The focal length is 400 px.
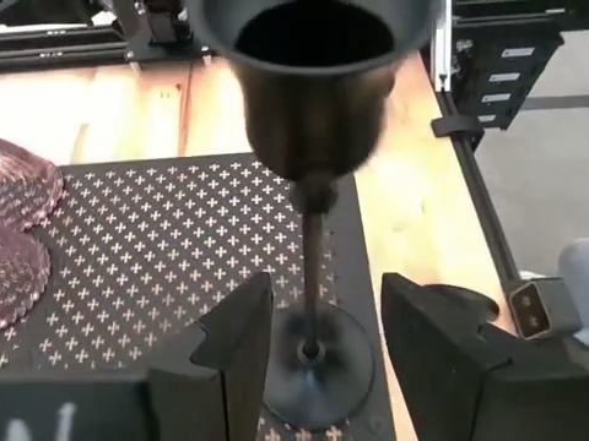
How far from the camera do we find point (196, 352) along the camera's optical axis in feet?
0.20

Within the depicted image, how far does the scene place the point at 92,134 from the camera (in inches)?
20.20

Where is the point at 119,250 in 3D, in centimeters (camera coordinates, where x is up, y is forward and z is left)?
(-2.0, 26.9, 11.9)

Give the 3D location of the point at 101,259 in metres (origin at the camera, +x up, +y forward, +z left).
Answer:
(-0.026, 0.266, 0.131)

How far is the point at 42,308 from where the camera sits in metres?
0.25

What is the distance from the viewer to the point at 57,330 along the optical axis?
241mm

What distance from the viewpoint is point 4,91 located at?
1.857 feet

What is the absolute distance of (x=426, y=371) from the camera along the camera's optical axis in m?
0.08

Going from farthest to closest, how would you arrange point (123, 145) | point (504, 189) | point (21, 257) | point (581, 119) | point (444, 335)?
point (581, 119) > point (504, 189) > point (123, 145) > point (21, 257) > point (444, 335)

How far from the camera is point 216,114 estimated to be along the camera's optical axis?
1.712 ft

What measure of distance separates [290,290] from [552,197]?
56.32 inches

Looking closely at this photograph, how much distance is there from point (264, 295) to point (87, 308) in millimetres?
204

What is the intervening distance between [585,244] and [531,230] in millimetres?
515

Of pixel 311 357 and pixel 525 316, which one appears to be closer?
pixel 311 357

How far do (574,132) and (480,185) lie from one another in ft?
4.57

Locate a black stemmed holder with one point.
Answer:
[314, 184]

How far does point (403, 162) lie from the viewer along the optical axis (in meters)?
0.47

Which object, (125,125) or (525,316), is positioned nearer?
(525,316)
